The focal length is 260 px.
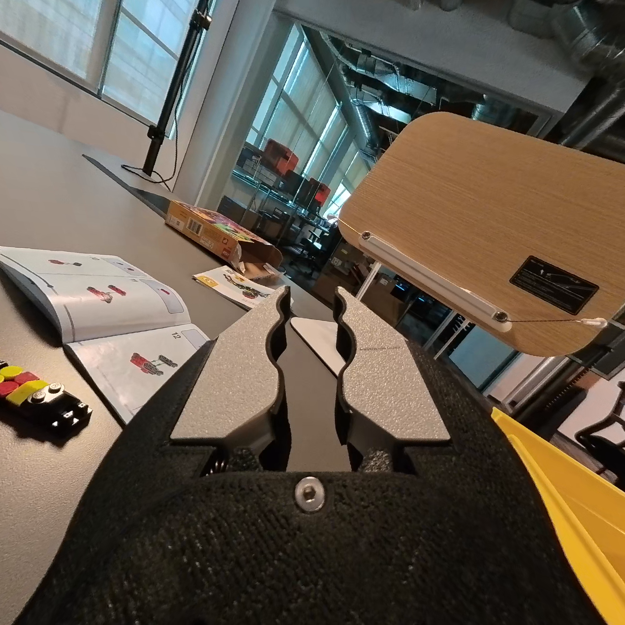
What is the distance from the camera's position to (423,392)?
75mm

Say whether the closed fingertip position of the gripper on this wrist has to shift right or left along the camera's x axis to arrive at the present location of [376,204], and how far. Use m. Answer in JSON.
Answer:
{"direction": "right", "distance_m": 0.095}

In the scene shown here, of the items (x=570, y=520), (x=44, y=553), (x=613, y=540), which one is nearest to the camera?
(x=44, y=553)

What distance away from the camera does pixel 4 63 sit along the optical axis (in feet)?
6.036

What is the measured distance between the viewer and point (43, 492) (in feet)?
0.375

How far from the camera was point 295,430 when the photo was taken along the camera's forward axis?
223 millimetres

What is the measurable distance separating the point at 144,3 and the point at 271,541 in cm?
380.7

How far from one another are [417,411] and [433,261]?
1.038 feet

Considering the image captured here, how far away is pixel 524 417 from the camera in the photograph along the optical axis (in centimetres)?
218.6

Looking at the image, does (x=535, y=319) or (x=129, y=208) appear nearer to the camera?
(x=535, y=319)

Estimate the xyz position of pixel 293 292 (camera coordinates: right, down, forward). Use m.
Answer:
(-0.040, -0.041, 0.537)

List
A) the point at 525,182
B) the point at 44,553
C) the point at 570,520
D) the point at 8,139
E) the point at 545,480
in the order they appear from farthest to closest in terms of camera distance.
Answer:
the point at 8,139
the point at 525,182
the point at 545,480
the point at 570,520
the point at 44,553

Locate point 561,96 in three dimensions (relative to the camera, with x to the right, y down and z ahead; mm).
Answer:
(1863, -1619, 1965)

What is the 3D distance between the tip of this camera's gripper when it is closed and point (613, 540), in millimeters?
300

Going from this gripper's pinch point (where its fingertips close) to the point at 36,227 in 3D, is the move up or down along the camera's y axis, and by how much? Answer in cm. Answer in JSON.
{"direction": "up", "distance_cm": 7.5}

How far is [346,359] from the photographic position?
0.340 feet

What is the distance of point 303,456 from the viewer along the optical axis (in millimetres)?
204

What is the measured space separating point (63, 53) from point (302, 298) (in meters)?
3.196

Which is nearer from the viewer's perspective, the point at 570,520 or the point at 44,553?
the point at 44,553

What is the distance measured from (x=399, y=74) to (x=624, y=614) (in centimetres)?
416.8

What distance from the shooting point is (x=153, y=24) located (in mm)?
2397

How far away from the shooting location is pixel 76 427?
141 millimetres

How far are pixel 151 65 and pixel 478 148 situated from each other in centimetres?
357.4

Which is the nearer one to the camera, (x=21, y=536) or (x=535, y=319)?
(x=21, y=536)

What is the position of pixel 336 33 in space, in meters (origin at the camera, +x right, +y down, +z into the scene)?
(0.237, -2.729, 2.567)

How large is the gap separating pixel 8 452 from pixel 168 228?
43.7cm

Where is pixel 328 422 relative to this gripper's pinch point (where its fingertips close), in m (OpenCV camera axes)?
(0.016, 0.120, 0.101)
